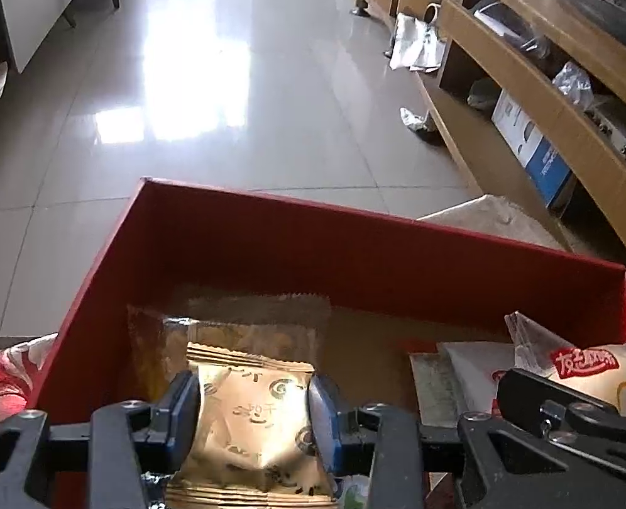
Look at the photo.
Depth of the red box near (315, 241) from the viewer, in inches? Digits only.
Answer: 9.2
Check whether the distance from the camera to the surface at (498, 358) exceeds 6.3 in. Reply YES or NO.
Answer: YES
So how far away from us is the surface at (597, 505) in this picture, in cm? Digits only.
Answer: 5.8
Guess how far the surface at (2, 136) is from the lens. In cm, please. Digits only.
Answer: 77.5
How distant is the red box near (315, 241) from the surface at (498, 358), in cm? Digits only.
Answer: 11.3
